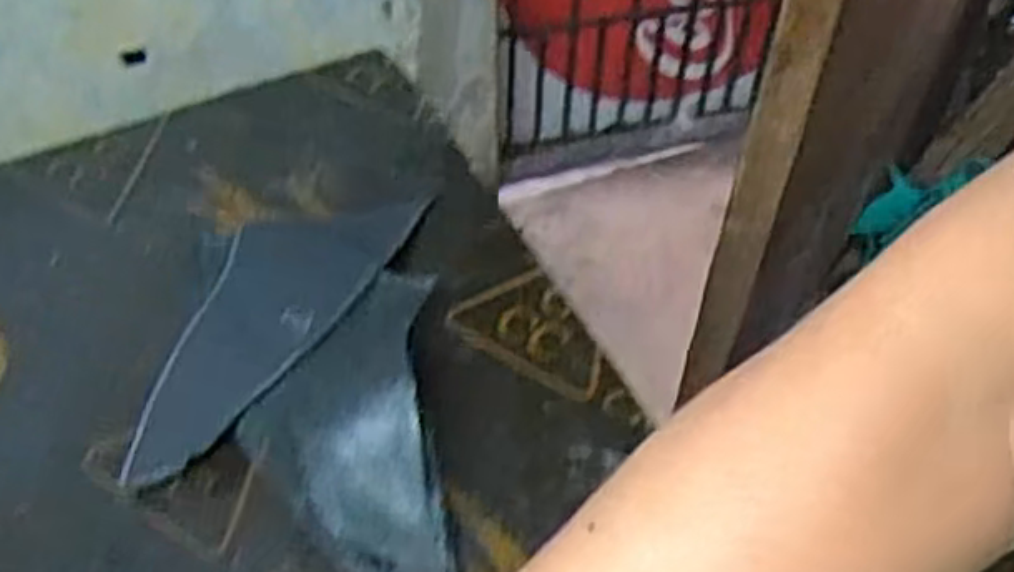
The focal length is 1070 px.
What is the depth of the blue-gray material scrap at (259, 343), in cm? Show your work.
Edges: (119, 482), (432, 199)
Real size: about 18.8 cm
Size in the image = sqrt((432 - 119)^2 + (482 - 199)^2) = 422 px
Depth = focal length * real size / size in the image = 1070 * 18.8 / 422 = 47.7 cm
